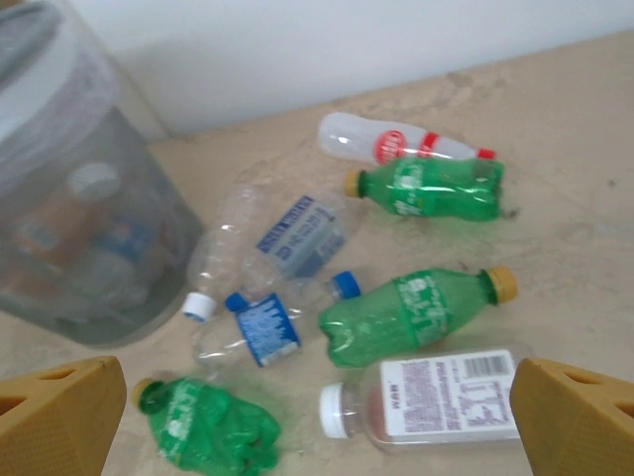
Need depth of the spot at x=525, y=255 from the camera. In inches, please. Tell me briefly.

The spot at x=525, y=255 is at a depth of 14.1 inches.

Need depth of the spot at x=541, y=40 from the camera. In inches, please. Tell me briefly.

The spot at x=541, y=40 is at a depth of 20.4 inches.

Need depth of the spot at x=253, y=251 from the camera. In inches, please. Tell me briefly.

The spot at x=253, y=251 is at a depth of 15.8 inches.

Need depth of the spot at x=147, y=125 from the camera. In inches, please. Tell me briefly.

The spot at x=147, y=125 is at a depth of 28.6 inches.

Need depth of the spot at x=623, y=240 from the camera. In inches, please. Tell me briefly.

The spot at x=623, y=240 is at a depth of 13.2 inches.

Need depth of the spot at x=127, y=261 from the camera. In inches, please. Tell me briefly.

The spot at x=127, y=261 is at a depth of 14.7 inches.

